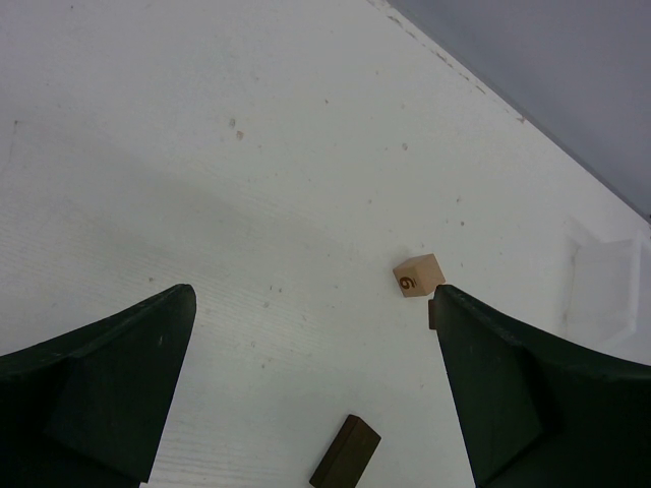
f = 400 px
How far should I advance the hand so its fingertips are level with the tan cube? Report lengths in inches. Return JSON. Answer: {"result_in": 5.4}
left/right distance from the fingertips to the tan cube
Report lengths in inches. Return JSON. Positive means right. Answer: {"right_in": 3.4}
